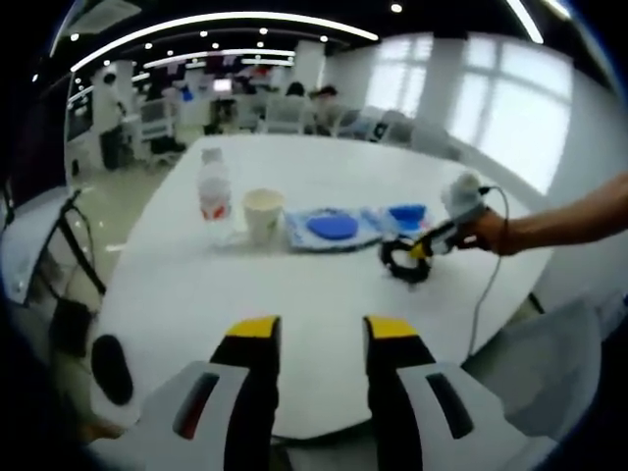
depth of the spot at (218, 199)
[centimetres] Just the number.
28.2
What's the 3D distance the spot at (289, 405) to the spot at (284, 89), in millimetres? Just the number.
6324
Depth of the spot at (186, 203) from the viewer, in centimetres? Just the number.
42.6
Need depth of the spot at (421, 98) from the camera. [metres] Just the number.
2.645
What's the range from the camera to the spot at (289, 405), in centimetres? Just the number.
16.8
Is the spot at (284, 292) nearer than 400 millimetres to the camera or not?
Yes.
